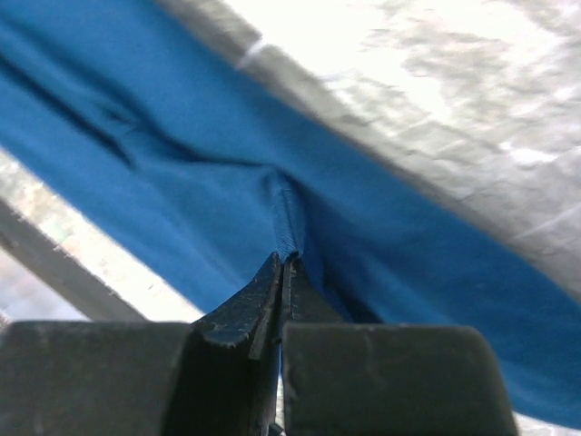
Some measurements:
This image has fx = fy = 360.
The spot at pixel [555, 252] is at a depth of 6 inches.
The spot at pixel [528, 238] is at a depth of 6 inches.
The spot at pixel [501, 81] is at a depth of 5 inches.
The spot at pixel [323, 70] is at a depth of 6 inches.
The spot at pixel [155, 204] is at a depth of 9 inches.
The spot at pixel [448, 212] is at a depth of 6 inches.
